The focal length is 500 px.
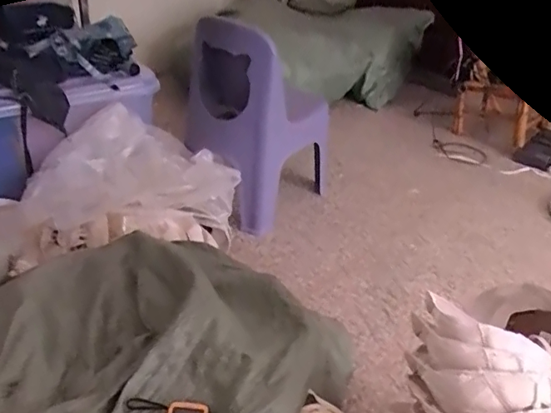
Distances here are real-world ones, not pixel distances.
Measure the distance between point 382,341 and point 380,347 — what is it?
0.061 feet

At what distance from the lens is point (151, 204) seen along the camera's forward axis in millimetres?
1245

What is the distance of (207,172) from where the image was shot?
4.086 feet

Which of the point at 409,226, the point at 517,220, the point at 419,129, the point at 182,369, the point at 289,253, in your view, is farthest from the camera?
the point at 419,129

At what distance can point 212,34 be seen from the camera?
1.269 metres

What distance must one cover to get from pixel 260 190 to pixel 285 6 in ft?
3.941

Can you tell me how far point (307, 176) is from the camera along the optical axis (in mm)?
1572

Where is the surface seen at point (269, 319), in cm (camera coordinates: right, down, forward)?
(-1.0, 18.8, 83.5)

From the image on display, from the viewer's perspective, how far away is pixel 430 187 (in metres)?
1.823

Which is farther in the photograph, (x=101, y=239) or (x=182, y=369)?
(x=101, y=239)

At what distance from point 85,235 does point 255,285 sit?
1.540ft

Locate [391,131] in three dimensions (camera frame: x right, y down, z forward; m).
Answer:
(0.471, -0.302, 2.029)

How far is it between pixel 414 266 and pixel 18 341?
959mm

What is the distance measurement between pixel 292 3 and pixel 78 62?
1252mm

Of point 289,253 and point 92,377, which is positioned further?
point 289,253

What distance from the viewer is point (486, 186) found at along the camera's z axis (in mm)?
1874

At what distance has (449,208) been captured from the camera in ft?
5.708

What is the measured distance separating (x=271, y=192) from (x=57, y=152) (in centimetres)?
57.7

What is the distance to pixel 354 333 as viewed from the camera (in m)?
1.173

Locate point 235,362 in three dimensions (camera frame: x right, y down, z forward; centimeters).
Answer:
(-5.7, 22.2, 71.1)

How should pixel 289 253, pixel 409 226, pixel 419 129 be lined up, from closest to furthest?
pixel 289 253 → pixel 409 226 → pixel 419 129

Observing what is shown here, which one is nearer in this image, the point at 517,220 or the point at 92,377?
the point at 92,377

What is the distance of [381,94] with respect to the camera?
85.58 inches
